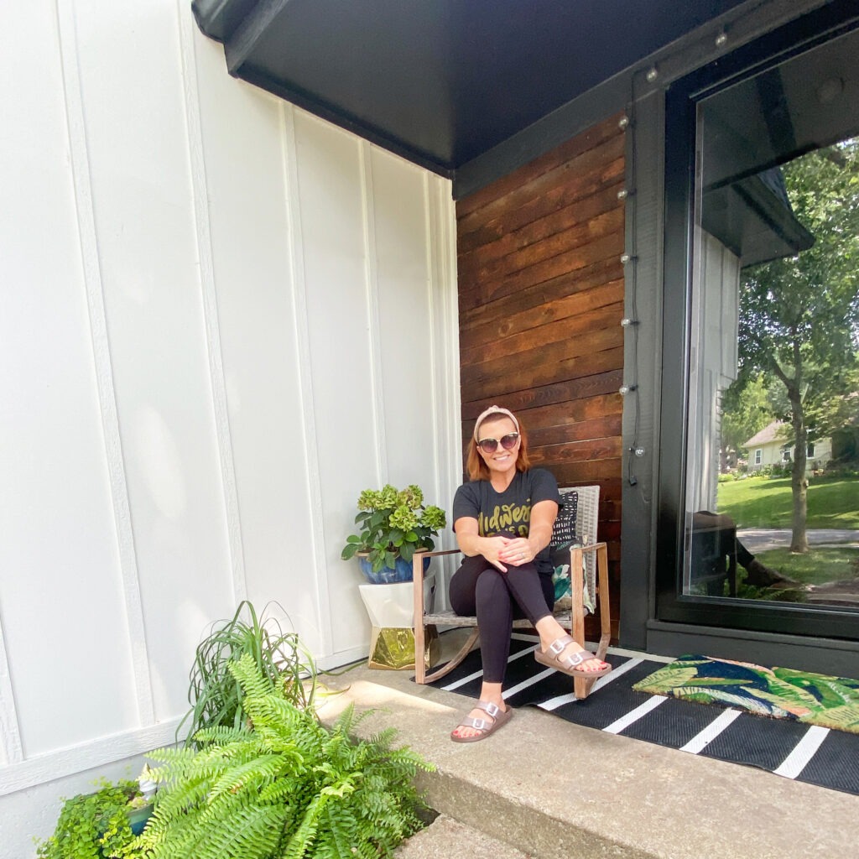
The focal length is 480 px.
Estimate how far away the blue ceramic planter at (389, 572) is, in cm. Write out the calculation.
Edges: (357, 562), (429, 565)
True size ≈ 31.9 cm
Size in the image = √((429 - 357)² + (565 - 562)²) = 72 px
Distance from the camera = focal length × true size / size in the image = 480 × 31.9 / 72 = 212.7 cm
